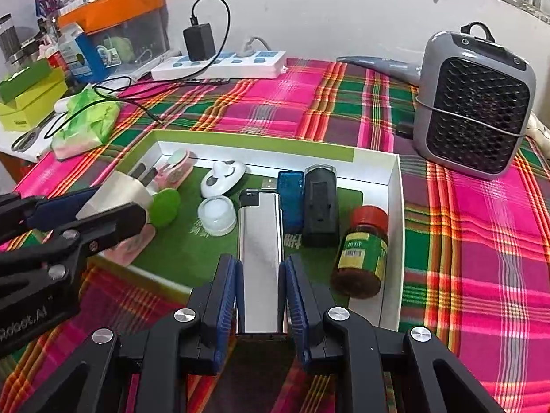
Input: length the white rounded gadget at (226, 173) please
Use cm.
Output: 3.9 cm.
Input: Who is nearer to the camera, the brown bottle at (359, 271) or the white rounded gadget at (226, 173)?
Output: The brown bottle.
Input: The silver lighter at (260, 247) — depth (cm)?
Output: 12.5 cm.
